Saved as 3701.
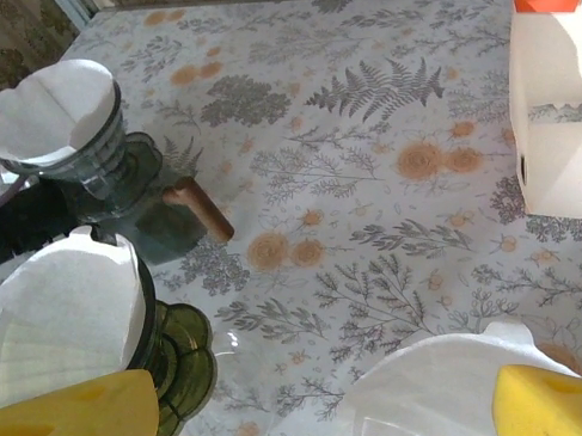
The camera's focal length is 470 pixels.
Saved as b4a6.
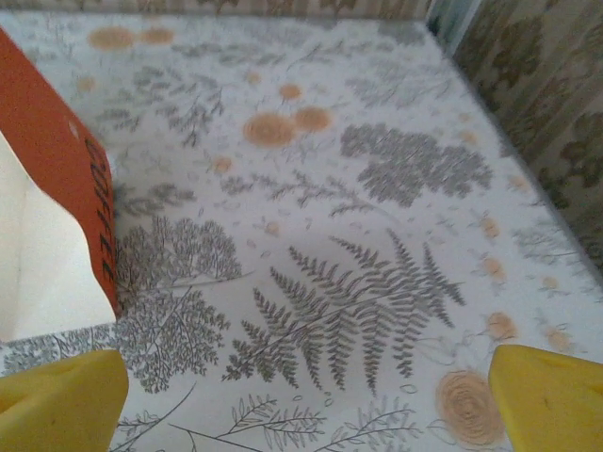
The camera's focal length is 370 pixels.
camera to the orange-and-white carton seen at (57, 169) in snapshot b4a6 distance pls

6.5 inches

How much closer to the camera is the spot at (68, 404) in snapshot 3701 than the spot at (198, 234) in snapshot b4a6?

6.4 inches

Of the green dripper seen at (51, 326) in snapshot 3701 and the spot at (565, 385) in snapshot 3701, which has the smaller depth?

The spot at (565, 385) in snapshot 3701

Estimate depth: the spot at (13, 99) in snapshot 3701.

14.4 inches

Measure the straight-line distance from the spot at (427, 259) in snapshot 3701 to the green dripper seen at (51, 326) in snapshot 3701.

11.2 inches

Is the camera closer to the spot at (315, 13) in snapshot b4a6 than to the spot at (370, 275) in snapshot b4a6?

No

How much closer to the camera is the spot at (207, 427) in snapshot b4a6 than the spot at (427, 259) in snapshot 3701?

8.5 inches

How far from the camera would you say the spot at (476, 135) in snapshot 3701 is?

17.6 inches

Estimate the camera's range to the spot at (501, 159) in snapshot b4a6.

12.7 inches

